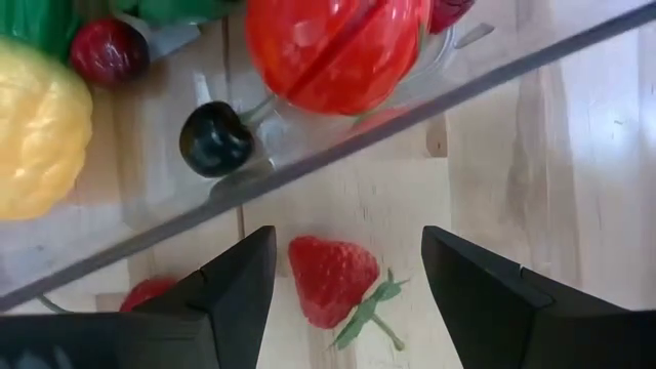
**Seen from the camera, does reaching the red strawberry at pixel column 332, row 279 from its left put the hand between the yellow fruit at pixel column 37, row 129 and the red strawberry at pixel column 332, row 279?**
Yes.

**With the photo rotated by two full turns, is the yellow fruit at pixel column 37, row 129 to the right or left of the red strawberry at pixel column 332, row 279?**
Left.

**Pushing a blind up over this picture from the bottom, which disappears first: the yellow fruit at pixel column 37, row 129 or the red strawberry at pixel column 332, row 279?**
The red strawberry.

